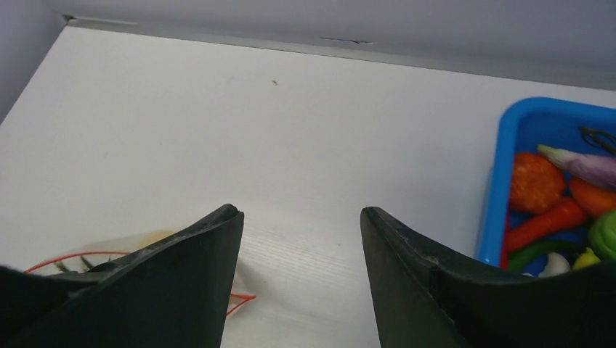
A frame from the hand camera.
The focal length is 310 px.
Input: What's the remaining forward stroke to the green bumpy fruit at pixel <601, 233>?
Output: Around 76 mm forward.
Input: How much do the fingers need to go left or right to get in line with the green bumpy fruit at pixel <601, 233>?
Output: Best guess: 307 mm to the right.
